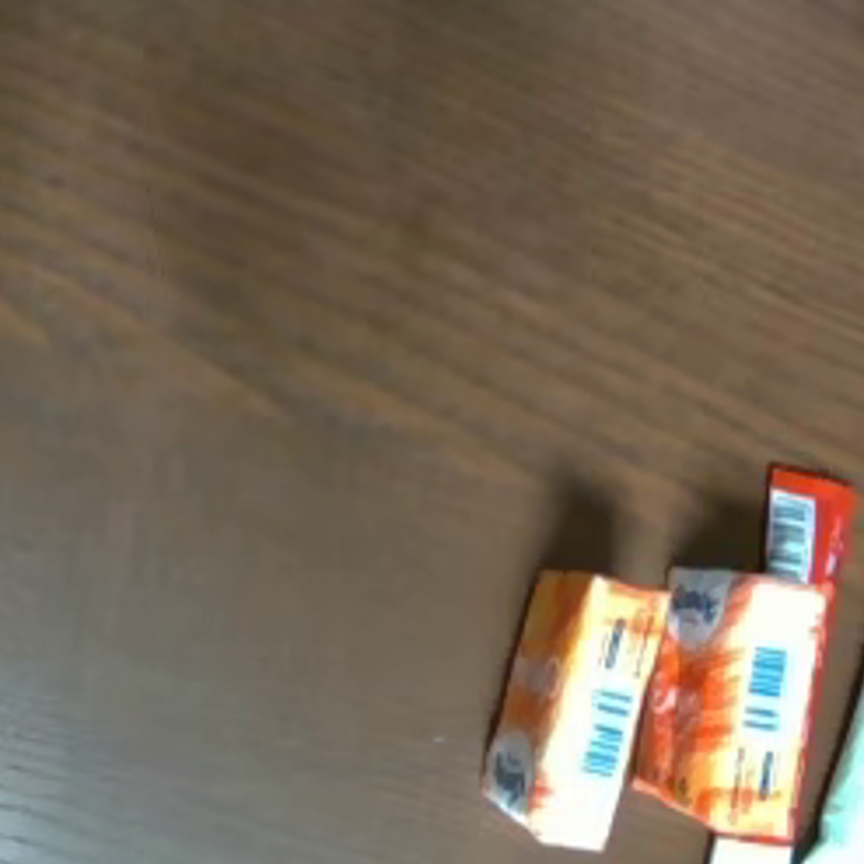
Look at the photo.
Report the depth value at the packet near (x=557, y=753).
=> ~12.3 inches
